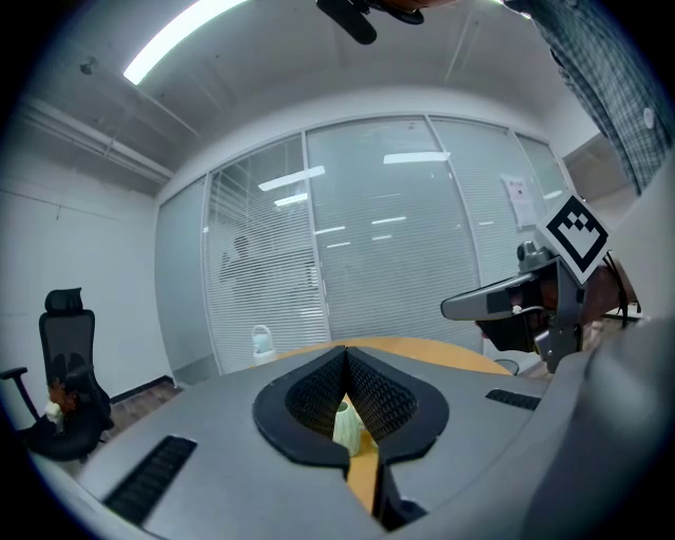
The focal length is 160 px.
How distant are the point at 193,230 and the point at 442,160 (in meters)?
2.285

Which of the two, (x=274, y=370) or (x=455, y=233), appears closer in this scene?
(x=274, y=370)

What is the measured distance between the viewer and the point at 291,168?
3.618 ft

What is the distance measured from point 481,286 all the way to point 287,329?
136.8 cm

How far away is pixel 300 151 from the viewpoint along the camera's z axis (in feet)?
3.622

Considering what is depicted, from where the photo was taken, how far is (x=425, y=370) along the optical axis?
6.8 centimetres

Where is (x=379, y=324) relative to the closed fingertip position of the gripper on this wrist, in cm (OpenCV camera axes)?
(23.7, 29.9, 84.9)

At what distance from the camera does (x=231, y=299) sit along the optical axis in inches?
43.66

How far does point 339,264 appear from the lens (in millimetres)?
1014

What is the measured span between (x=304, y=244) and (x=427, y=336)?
1019mm

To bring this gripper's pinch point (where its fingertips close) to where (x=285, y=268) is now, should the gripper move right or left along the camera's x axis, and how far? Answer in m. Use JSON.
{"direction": "left", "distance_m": 0.384}

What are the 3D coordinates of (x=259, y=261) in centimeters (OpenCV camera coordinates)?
(-58.4, -5.5, 108.9)

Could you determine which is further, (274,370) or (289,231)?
(289,231)

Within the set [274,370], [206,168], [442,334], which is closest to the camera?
[274,370]

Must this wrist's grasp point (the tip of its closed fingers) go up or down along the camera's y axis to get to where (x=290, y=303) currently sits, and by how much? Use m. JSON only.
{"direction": "down", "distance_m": 0.182}

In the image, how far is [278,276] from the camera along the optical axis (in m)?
1.060

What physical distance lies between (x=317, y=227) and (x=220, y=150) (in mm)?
1503

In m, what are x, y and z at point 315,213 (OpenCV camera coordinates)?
(-0.167, -0.378, 1.054)

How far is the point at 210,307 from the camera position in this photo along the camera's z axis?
1.140 meters

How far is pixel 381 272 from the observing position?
3.201 feet

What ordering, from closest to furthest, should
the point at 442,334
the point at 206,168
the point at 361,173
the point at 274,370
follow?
the point at 274,370
the point at 442,334
the point at 361,173
the point at 206,168

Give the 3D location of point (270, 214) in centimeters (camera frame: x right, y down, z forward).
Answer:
(-51.9, -40.2, 109.9)

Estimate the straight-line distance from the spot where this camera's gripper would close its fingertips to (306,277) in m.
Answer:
0.952

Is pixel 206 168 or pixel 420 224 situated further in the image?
pixel 206 168

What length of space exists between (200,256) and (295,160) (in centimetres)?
117.8

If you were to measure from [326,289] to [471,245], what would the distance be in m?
1.038

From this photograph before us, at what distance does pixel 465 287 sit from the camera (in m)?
0.897
